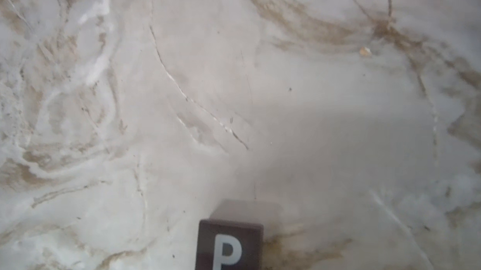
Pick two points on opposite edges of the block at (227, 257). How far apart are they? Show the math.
Actual size ≈ 3.0 cm
Opposite edges: (196, 255), (260, 261)
Size in pixels = √((260 - 196)² + (261 - 255)²) = 64 px
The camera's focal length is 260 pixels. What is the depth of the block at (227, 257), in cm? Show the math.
Depth = focal length · actual size / size in pixels = 260 · 3.0 / 64 = 12.2 cm
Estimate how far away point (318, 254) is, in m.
0.12
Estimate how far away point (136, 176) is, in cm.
15.4
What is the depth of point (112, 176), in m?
0.16
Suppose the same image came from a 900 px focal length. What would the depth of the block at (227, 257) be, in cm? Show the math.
Depth = focal length · actual size / size in pixels = 900 · 3.0 / 64 = 42.2 cm
